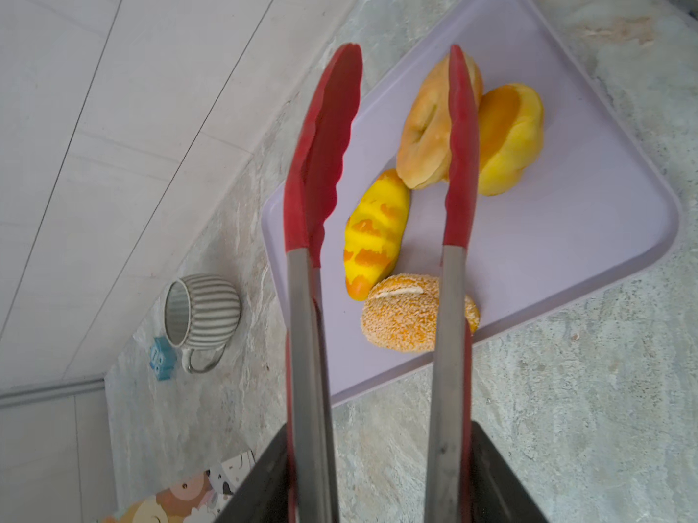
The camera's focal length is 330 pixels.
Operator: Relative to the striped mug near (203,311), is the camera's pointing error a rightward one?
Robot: Yes
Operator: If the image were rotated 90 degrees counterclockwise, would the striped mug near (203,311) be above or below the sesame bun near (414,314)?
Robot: Below
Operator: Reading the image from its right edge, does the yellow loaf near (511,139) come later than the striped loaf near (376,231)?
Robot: No
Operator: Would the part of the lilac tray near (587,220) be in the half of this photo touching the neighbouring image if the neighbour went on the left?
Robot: No
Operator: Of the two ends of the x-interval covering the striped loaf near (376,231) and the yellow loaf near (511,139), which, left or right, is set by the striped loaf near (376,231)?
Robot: Left
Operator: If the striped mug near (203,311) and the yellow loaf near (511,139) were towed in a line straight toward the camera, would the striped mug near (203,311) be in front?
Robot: No
